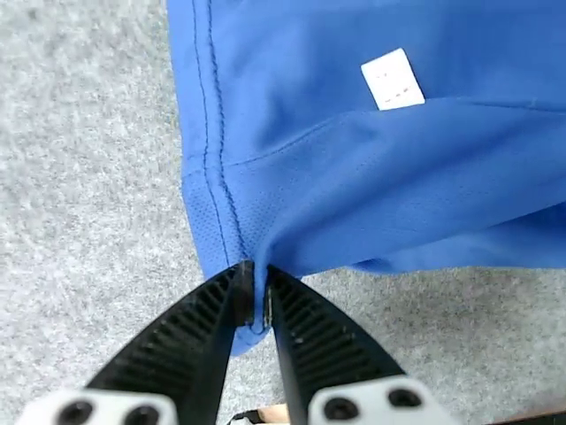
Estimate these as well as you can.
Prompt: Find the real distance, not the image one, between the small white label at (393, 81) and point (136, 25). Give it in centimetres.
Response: approx. 10.9 cm

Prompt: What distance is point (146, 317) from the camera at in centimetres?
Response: approx. 21.5 cm

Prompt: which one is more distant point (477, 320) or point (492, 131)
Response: point (477, 320)

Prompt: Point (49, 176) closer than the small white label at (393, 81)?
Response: nope

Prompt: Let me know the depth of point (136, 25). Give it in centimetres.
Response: approx. 17.0 cm

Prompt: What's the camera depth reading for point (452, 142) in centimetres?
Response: approx. 15.3 cm

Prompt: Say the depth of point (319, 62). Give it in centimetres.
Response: approx. 15.9 cm

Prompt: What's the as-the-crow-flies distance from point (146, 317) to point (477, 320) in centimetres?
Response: approx. 17.5 cm

